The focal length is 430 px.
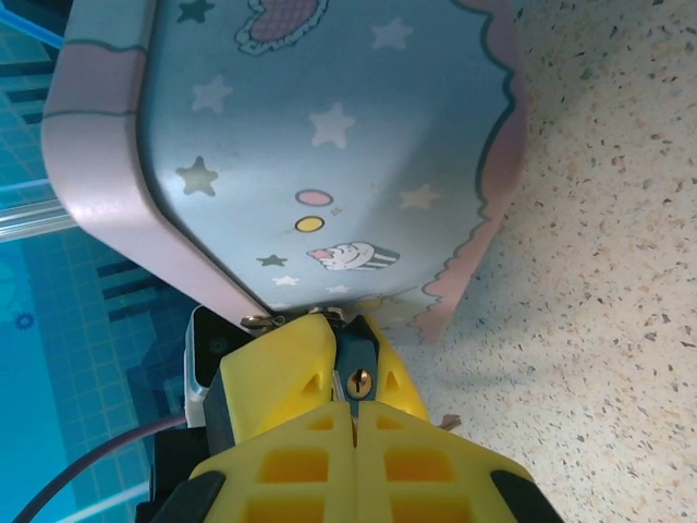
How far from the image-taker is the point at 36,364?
0.702 meters

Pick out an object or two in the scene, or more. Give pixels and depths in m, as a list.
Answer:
- padlock (359,364): 0.116 m
- pale-blue cartoon tin (327,142): 0.067 m
- key (339,386): 0.117 m

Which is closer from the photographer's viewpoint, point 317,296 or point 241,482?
point 241,482

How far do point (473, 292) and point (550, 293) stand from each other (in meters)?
0.057

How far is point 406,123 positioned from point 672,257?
12.1 centimetres

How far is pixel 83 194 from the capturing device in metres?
0.071

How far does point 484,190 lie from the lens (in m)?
0.074

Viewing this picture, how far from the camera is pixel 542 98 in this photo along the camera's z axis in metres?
0.165

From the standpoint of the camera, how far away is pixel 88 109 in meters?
0.066

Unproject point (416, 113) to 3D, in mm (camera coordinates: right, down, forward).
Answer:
(10, -23, 65)

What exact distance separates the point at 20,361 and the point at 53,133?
824mm

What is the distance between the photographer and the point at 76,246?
0.775m

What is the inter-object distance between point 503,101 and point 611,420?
166 millimetres

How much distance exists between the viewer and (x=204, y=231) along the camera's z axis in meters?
0.082

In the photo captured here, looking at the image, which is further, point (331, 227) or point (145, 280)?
point (145, 280)

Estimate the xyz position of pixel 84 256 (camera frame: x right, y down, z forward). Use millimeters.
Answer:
(-486, -17, 773)

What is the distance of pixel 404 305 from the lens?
127 millimetres

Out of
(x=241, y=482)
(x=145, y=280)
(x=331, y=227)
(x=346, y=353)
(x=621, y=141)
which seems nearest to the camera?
(x=241, y=482)
